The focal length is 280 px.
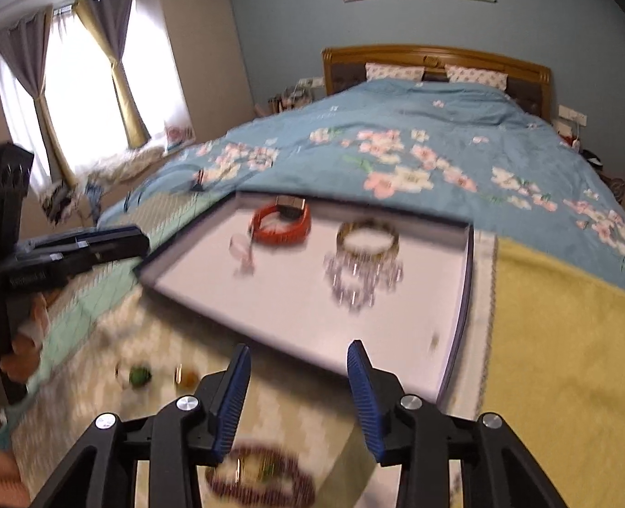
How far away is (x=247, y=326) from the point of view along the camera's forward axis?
0.216 m

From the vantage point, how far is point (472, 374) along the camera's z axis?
0.157 m

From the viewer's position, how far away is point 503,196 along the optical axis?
507 millimetres

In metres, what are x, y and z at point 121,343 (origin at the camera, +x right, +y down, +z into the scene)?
(-0.181, 0.082, 0.213)

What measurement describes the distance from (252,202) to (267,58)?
2.715 meters

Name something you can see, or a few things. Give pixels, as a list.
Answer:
- clear bead bracelet (362, 278)
- tortoiseshell bangle (366, 239)
- orange watch (282, 228)
- dark red bead bracelet (262, 476)

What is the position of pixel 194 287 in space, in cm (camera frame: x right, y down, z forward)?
(-11.7, 3.2, 26.3)

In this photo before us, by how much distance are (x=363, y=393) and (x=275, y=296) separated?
0.161 metres

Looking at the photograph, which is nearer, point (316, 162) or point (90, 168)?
point (316, 162)

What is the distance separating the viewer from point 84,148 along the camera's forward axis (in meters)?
1.686

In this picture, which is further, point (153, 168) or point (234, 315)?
point (153, 168)

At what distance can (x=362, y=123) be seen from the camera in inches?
33.22

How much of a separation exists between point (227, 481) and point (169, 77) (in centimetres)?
276.6

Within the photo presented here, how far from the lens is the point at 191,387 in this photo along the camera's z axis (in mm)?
174

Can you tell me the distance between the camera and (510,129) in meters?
1.013

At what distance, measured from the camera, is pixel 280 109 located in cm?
230.1

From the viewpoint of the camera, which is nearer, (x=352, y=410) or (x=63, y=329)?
(x=352, y=410)

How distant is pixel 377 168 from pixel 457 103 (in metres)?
1.275
